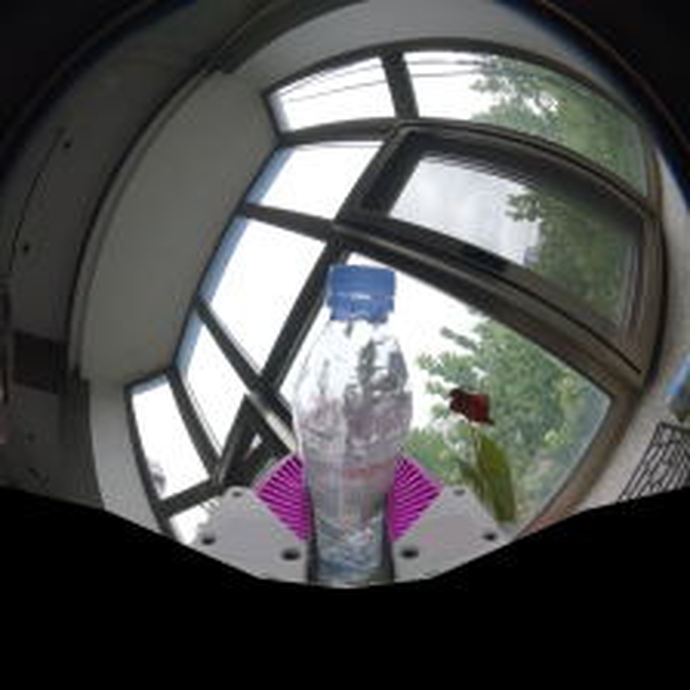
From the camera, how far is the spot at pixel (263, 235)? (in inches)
56.1
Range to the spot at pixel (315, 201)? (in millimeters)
1185
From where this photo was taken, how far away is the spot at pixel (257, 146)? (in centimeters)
146.7
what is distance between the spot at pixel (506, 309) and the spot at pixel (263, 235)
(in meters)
1.325
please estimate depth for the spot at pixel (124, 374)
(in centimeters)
163.0
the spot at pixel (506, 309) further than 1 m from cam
no
